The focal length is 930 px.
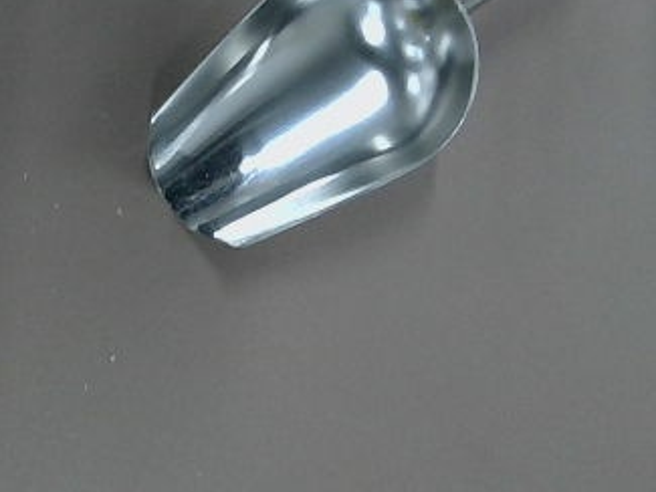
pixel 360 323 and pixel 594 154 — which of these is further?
pixel 594 154

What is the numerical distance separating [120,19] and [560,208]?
0.729 feet

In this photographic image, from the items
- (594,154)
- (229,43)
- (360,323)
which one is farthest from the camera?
(594,154)

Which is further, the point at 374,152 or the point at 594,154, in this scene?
the point at 594,154

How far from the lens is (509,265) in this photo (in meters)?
0.446

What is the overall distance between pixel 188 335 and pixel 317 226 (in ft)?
0.247

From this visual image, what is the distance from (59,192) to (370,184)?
134mm

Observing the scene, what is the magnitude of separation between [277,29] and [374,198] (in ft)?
0.298

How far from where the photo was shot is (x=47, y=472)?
0.391 metres

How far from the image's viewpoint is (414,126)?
1.349 feet

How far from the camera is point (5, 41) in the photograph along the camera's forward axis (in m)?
0.392

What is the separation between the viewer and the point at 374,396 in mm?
427

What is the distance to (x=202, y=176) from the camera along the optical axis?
398 millimetres

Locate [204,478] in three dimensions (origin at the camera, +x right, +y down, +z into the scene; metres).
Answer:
(-0.053, 0.099, 0.408)

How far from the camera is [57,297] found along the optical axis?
1.294ft

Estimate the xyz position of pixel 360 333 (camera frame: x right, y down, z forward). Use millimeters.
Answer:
(14, 39, 427)

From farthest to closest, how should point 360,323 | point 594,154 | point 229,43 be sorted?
1. point 594,154
2. point 360,323
3. point 229,43

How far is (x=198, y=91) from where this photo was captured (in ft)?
1.276

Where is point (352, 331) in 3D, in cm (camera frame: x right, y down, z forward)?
(1.0, 3.8, 42.6)

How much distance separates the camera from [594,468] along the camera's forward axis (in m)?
0.452

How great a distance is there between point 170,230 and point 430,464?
0.507 feet

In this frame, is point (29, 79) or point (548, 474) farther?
point (548, 474)

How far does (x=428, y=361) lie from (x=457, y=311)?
26 millimetres
